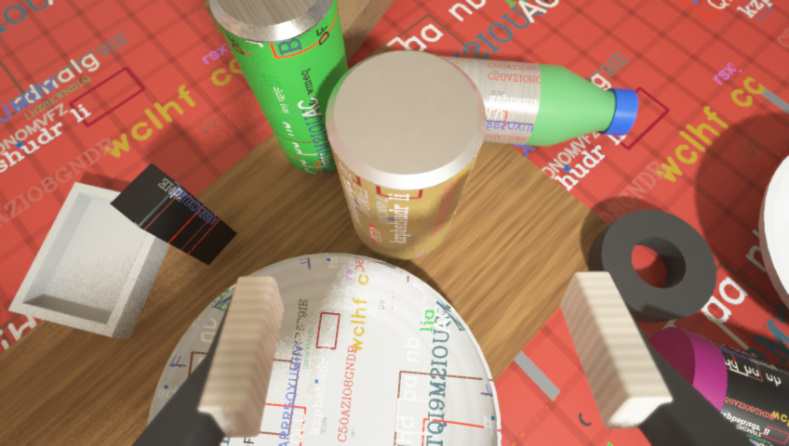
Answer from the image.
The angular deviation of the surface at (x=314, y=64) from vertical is 0 deg.
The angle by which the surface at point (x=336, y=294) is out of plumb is 66 deg.
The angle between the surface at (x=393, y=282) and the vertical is 50 deg.
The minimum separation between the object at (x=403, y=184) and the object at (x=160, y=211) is 7.6cm.
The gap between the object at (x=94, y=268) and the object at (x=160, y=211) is 1.2cm.
